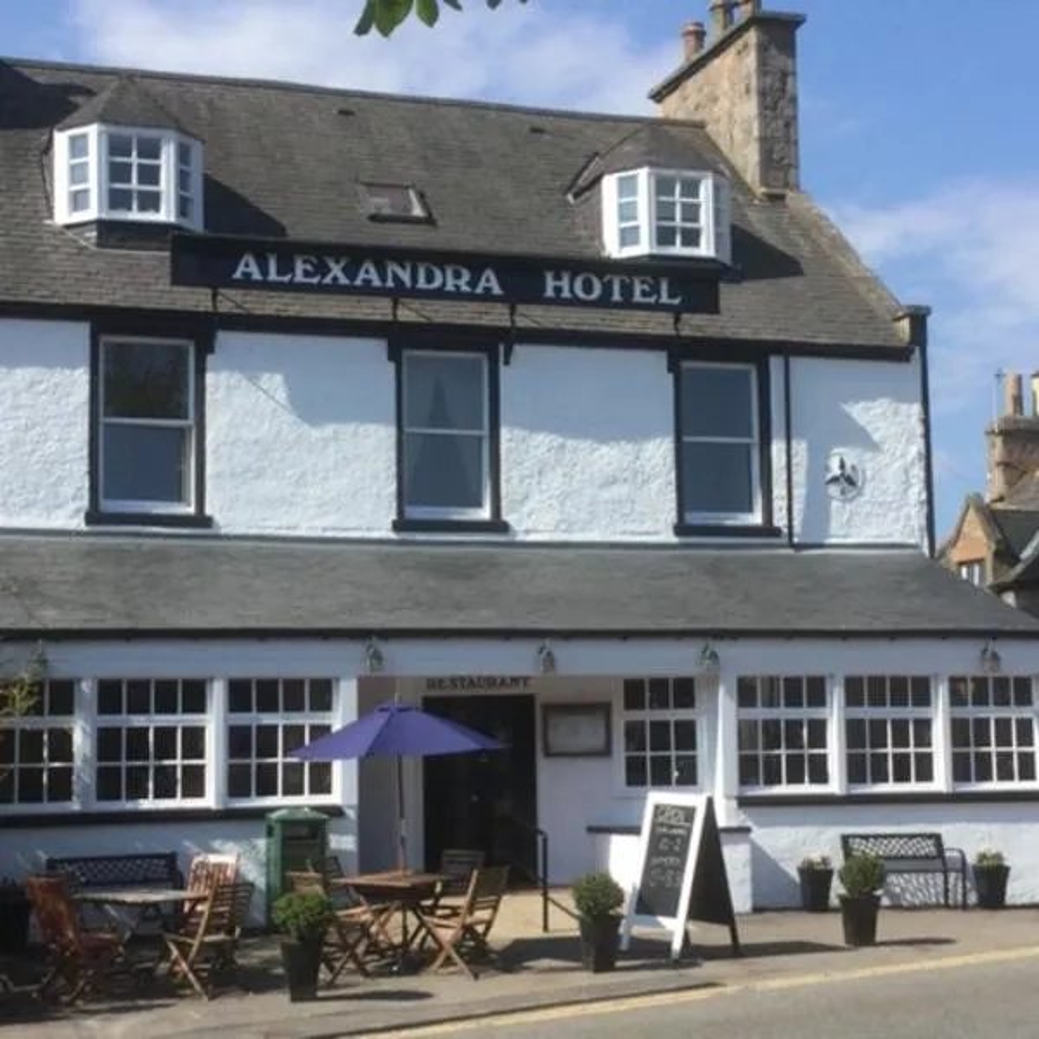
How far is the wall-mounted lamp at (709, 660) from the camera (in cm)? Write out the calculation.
Opposite edges: (709, 641), (709, 674)
Actual size ≈ 33.0 cm
Apparent size = 674 − 641 = 33 px
Focal length ≈ 1920 px
Distance = focal length × actual size ÷ apparent size = 1920 × 33.0 ÷ 33 = 1920.0 cm
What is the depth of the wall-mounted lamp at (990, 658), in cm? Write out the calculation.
Opposite edges: (990, 641), (990, 675)
Actual size ≈ 35.7 cm
Apparent size = 675 − 641 = 34 px
Distance = focal length × actual size ÷ apparent size = 1920 × 35.7 ÷ 34 = 2016.0 cm
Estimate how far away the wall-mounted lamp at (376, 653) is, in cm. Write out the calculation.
Opposite edges: (373, 637), (376, 674)
Actual size ≈ 35.7 cm
Apparent size = √((376 − 373)² + (674 − 637)²) = 37 px
Distance = focal length × actual size ÷ apparent size = 1920 × 35.7 ÷ 37 = 1852.5 cm
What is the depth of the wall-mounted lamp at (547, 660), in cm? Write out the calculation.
Opposite edges: (545, 642), (548, 674)
Actual size ≈ 31.5 cm
Apparent size = √((548 − 545)² + (674 − 642)²) = 32 px
Distance = focal length × actual size ÷ apparent size = 1920 × 31.5 ÷ 32 = 1890.0 cm
